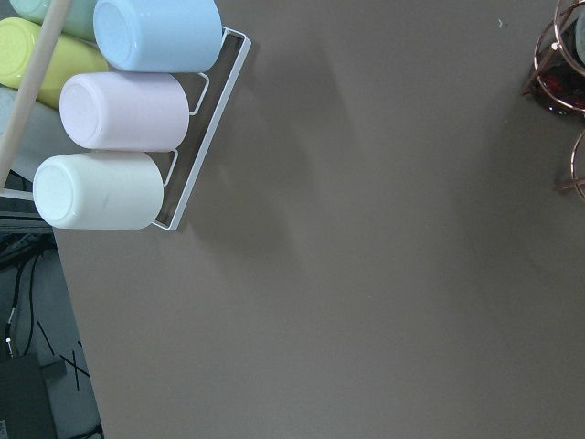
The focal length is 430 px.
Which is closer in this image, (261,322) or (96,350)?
(261,322)

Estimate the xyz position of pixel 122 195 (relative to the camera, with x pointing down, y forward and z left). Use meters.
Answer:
(-0.022, 0.353, 0.141)

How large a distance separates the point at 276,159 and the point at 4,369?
1.263 meters

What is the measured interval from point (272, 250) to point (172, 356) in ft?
0.552

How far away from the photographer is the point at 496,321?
0.378 m

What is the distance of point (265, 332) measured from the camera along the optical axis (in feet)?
1.453

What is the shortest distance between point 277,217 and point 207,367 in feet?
0.591

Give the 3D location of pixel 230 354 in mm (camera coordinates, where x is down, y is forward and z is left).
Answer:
(141, 454, 66)

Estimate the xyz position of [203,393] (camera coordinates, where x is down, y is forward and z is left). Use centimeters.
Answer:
(18.6, 46.2, 9.7)

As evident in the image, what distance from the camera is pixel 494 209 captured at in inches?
15.04

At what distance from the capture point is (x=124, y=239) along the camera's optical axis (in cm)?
49.8

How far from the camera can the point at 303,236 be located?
1.424 feet

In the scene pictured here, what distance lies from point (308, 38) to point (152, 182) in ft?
0.717

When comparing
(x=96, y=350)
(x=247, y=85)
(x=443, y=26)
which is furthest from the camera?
(x=96, y=350)

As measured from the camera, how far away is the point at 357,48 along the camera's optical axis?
0.424 m

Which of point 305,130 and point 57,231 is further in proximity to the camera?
point 57,231

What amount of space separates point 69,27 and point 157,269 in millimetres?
255

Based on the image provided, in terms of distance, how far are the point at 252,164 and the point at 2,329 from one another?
1482 mm

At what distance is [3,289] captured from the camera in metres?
1.509

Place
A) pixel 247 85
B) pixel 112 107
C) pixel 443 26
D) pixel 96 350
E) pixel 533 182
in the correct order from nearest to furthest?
pixel 112 107 → pixel 533 182 → pixel 443 26 → pixel 247 85 → pixel 96 350

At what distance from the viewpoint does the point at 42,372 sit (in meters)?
1.439

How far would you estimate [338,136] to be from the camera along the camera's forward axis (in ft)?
1.401

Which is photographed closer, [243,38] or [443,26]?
[443,26]
